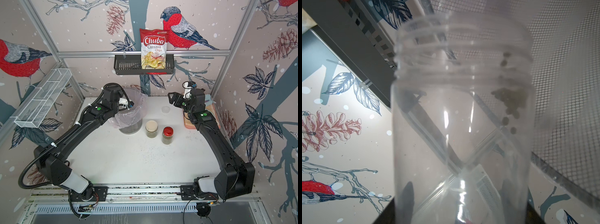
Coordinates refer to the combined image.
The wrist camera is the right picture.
What's the distance to pixel (x=387, y=81) from the camera position in cm? -> 22.0 cm
delta depth pixel (x=322, y=125) vs pixel (x=592, y=165) in cm? -> 26.5 cm
Let me know how far beyond pixel (x=544, y=78) pixel (x=335, y=56) sits along the viewing direction. (Unit: cm) -> 16.0 cm
